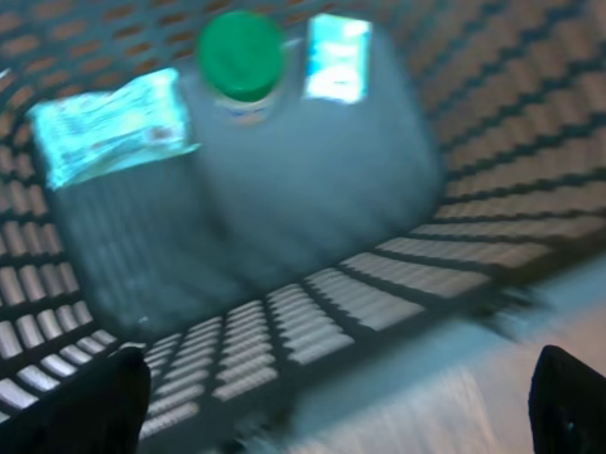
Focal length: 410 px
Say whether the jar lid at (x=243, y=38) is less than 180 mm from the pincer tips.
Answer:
Nope.
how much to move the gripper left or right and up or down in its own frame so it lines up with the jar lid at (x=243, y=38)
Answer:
Left 56 mm, up 65 mm.
